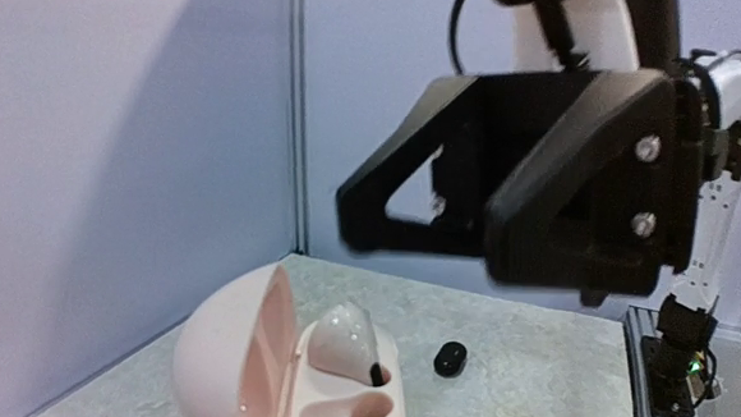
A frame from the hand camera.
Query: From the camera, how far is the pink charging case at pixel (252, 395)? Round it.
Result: 6 cm
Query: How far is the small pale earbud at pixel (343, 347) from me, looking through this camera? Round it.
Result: 8 cm
